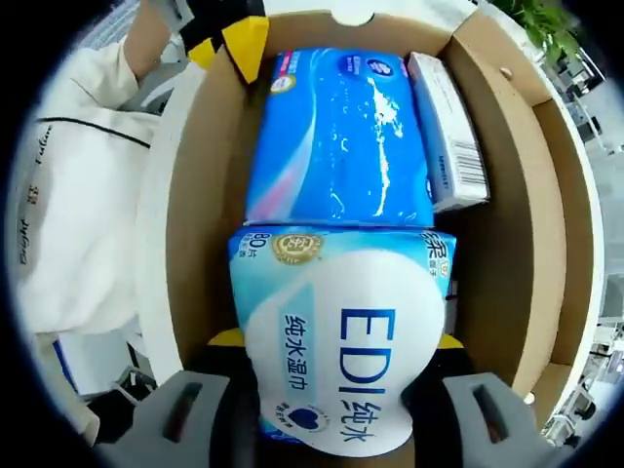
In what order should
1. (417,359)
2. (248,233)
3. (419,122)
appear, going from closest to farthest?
(417,359) < (248,233) < (419,122)

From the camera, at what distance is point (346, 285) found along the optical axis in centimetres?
6.3

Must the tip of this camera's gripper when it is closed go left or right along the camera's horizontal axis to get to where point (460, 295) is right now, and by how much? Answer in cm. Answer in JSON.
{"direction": "right", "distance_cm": 7.7}

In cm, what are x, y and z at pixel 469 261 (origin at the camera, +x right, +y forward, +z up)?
(8.8, 10.7, -1.5)

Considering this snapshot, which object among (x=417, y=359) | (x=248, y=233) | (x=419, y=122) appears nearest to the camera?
(x=417, y=359)

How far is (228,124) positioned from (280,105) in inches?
1.26

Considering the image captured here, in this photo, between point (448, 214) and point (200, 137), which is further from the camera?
point (448, 214)

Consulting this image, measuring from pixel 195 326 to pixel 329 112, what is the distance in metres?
0.121

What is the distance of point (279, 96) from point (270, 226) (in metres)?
0.076

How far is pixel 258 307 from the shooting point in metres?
0.068

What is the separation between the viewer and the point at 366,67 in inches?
3.77

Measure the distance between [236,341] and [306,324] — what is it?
1.59 inches

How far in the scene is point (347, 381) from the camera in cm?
6.0

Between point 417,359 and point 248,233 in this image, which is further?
point 248,233

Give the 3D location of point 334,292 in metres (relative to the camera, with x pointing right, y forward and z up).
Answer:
(0.002, 0.064, -0.017)

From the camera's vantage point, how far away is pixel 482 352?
8.3 centimetres

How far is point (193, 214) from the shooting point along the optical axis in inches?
2.95

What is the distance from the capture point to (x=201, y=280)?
79 millimetres

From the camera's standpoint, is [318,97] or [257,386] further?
[318,97]

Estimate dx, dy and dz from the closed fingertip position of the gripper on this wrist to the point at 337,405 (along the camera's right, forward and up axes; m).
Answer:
(-0.008, -0.068, -0.009)

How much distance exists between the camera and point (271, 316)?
66 millimetres

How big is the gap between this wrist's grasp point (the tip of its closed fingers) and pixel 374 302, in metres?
0.075

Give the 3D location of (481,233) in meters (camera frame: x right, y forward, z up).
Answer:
(0.090, 0.097, 0.003)

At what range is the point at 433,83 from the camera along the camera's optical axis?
9.1 centimetres

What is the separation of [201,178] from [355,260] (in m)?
0.077

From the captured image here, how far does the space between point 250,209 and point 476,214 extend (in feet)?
0.414
